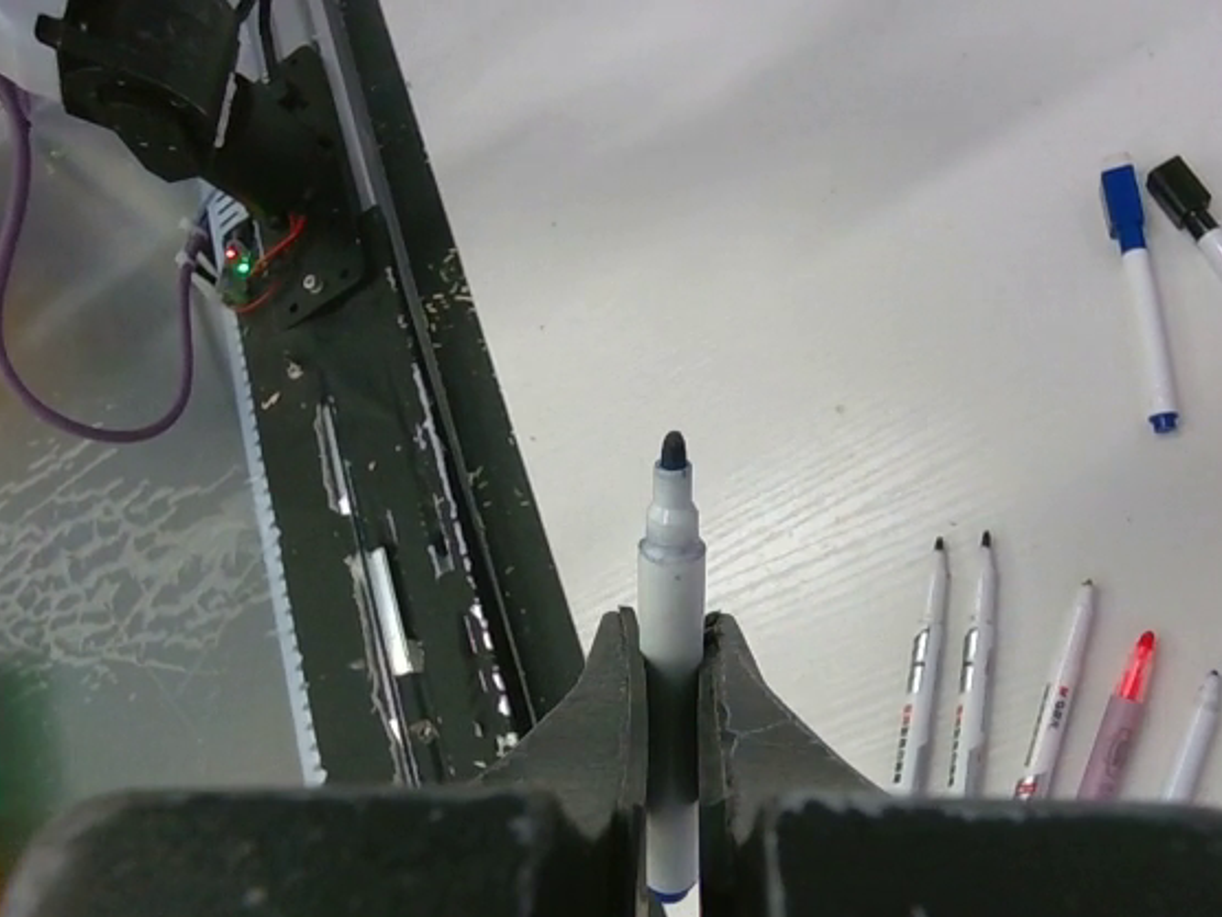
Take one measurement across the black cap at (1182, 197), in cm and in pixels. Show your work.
True size: about 3.2 cm
Endpoints: (1159, 165), (1207, 230)
Size in the image = sqrt((1207 - 1159)^2 + (230 - 165)^2) = 81 px
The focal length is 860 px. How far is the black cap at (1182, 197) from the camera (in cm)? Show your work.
Depth = focal length * true size / size in the image = 860 * 3.2 / 81 = 34.0 cm
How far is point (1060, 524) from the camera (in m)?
0.32
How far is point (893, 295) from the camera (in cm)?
36.8
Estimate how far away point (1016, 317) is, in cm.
34.6
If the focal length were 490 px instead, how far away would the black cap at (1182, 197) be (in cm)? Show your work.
Depth = focal length * true size / size in the image = 490 * 3.2 / 81 = 19.4 cm
